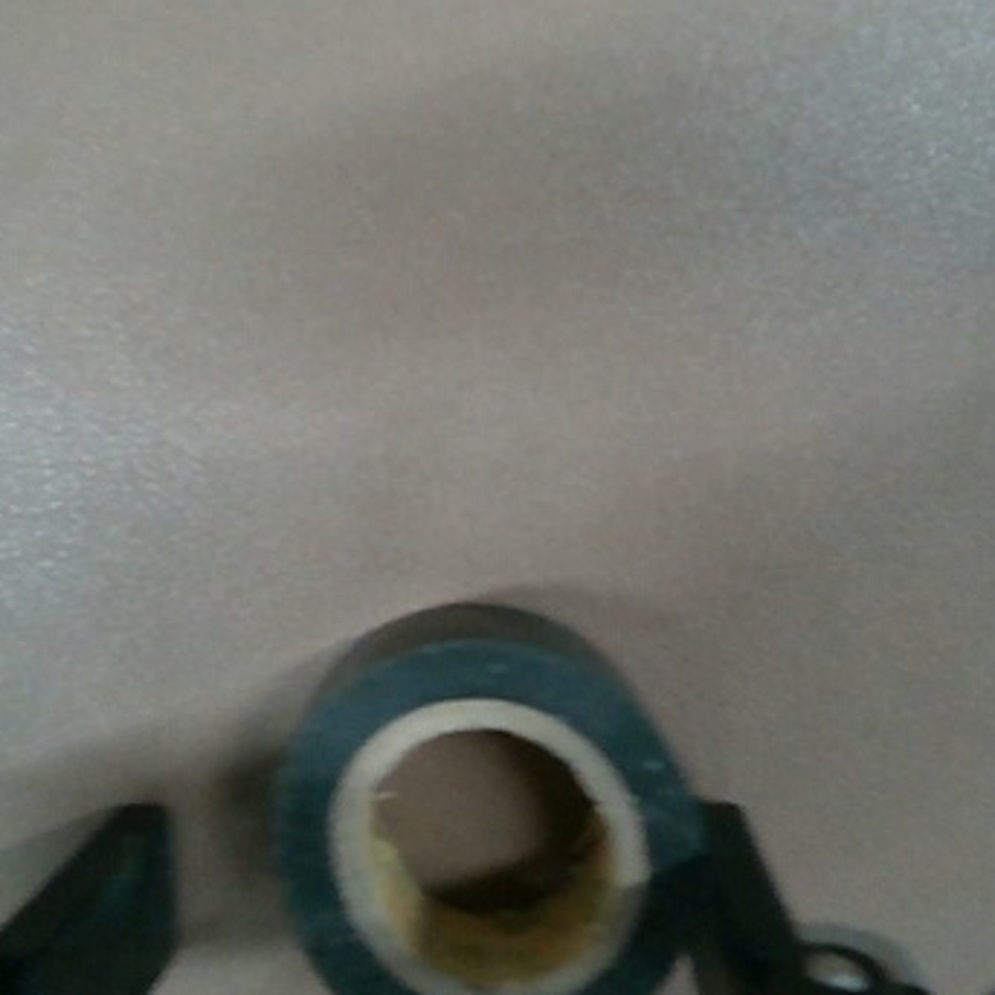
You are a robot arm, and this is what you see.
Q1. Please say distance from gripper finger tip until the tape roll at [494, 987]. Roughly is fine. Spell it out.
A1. four centimetres

